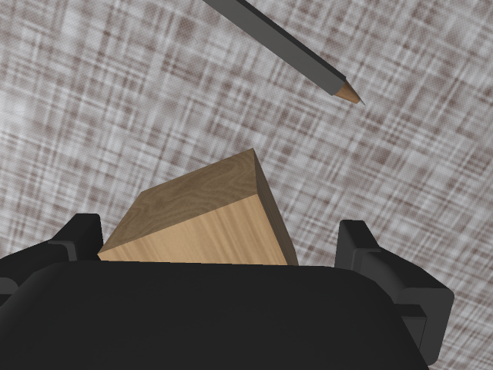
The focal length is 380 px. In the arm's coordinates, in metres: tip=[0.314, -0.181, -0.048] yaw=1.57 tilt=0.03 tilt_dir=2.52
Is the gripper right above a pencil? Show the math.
Pencil: pixel (286, 47)
Spot straight below the gripper: (224, 205)
Error right in the image ≈ 0.025 m
Error up in the image ≈ 0.072 m
Image right, in the arm's axes = (cos(yaw), sin(yaw)) = (cos(1.57), sin(1.57)) = (0.001, 1.000)
Image up, in the arm's axes = (-sin(yaw), cos(yaw)) = (-1.000, 0.001)
Move = error right × image right + error up × image up = 0.025 × (0.001, 1.000) + 0.072 × (-1.000, 0.001) = (-0.072, 0.025) m
Target = tip + move = (0.314, -0.181) + (-0.072, 0.025) = (0.242, -0.156) m
Length of the move = √((-0.072)² + 0.025²) = 0.076 m
Lined up (within 0.02 m)? 0.076 ≥ 0.02, so no
